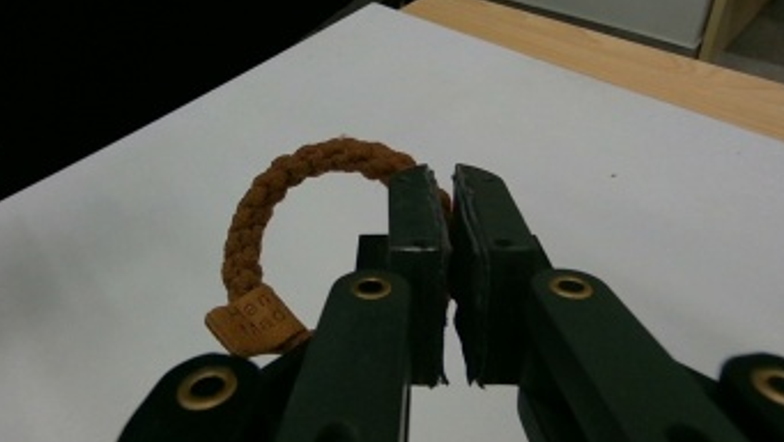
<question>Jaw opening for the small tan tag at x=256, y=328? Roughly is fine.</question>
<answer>1 cm</answer>
